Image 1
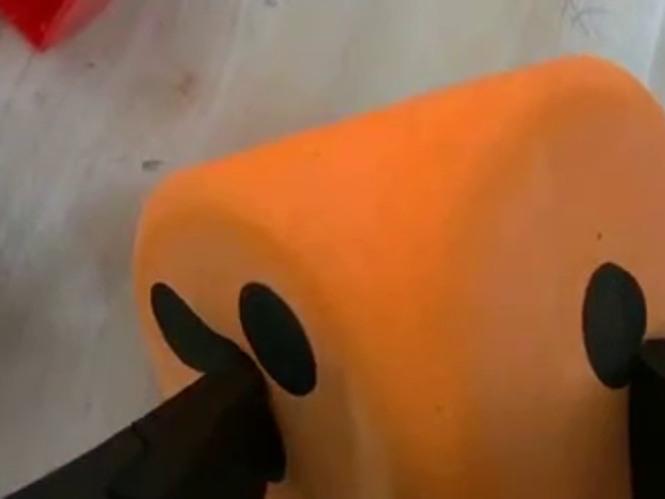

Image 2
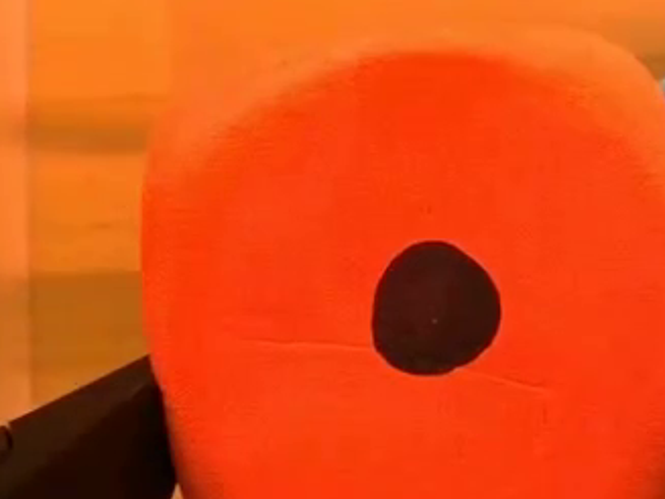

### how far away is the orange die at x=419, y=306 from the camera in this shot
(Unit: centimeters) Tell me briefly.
Approximately 8.4 cm.

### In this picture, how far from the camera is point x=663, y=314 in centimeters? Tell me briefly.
About 8.2 cm from the camera.

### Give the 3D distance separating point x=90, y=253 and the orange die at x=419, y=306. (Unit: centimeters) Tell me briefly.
~11.4 cm

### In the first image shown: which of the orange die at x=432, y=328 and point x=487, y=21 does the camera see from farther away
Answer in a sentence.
Point x=487, y=21 is farther.

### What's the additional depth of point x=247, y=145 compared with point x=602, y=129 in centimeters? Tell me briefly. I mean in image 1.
5.3 cm.

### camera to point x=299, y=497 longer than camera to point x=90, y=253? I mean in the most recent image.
no

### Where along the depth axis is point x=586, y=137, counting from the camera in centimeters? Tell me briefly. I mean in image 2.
Maybe 8.1 cm.

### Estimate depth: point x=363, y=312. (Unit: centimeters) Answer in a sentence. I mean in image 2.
I'd say 8.4 cm.

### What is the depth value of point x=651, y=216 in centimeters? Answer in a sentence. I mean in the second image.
I'd say 8.1 cm.

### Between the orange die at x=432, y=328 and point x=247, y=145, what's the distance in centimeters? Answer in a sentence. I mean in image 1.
The distance is about 7.7 cm.

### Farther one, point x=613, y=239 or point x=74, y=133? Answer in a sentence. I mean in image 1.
That's point x=74, y=133.

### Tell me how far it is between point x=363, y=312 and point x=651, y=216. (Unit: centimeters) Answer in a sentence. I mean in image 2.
That's roughly 3.9 cm.

